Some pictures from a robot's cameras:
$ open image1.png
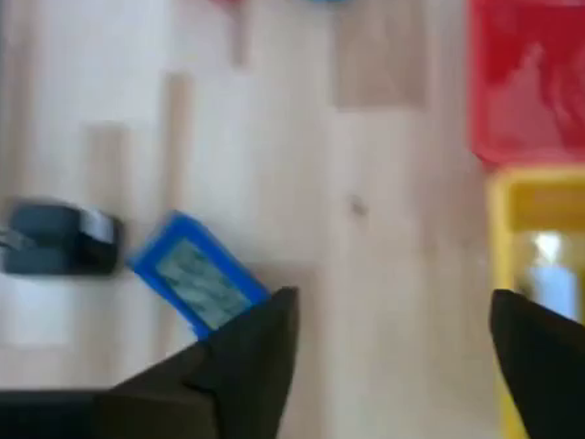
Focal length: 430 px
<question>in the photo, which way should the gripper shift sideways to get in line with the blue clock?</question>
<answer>Left</answer>
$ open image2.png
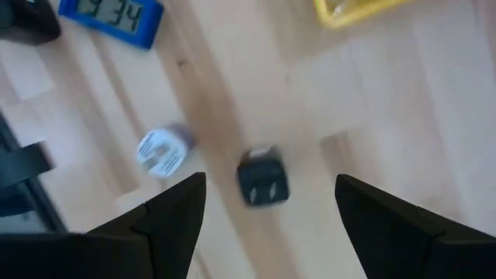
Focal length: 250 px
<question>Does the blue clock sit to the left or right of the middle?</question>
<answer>Left</answer>
